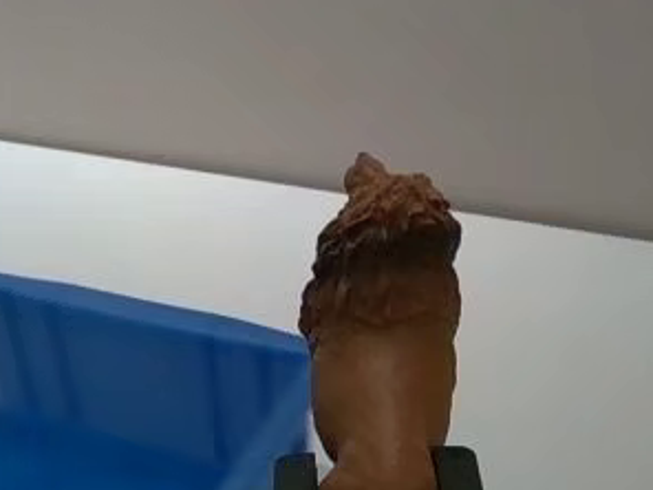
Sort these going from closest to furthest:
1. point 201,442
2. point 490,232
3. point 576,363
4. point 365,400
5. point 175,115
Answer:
point 365,400 < point 201,442 < point 576,363 < point 490,232 < point 175,115

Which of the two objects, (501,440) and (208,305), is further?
(208,305)

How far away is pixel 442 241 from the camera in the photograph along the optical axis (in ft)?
0.579

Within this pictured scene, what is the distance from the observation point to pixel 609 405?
0.409 metres

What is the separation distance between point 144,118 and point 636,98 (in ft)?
1.119

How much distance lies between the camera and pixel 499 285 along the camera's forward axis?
1.625ft

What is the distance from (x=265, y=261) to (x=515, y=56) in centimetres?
19.4

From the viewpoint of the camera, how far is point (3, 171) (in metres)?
0.633

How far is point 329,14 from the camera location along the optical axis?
1.807 ft

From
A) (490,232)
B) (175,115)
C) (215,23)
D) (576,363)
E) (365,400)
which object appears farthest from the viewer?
(175,115)

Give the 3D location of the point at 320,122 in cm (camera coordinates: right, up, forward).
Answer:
(-0.3, 8.3, 59.0)

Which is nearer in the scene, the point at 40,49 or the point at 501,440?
the point at 501,440

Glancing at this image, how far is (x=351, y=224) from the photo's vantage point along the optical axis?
0.577 ft

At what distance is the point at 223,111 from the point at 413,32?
15.2 cm

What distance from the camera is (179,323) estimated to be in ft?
1.138

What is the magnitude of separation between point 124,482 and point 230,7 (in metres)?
0.328

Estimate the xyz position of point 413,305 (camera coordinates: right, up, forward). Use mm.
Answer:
(18, -12, 173)

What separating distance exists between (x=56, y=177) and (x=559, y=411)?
15.52 inches

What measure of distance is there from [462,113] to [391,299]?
1.298 ft

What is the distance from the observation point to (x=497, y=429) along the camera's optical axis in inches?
15.58

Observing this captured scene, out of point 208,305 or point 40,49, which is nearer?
point 208,305

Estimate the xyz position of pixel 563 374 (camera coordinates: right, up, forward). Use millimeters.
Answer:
(118, -64, 429)

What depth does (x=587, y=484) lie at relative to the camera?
1.197ft
